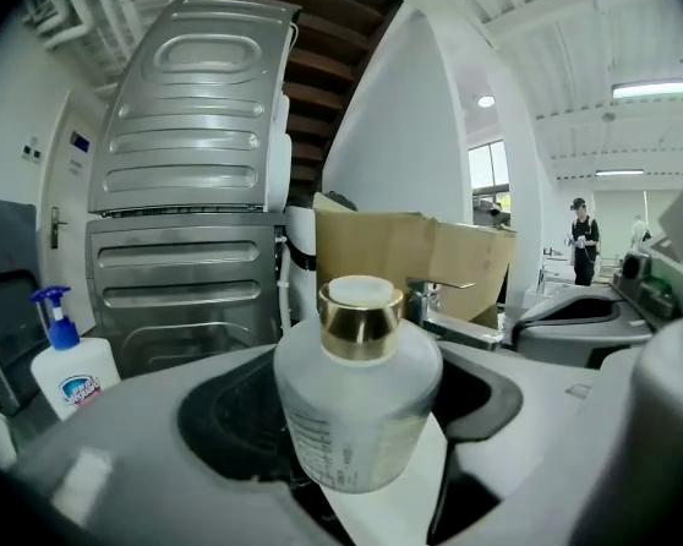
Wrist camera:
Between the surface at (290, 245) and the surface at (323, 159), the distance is 115 cm.
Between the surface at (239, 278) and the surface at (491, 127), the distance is 579 cm.
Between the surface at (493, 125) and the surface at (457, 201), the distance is 494 cm.
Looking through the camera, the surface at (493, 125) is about 281 cm away.
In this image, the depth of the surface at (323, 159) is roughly 171 cm.
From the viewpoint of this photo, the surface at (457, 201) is 73 cm away.
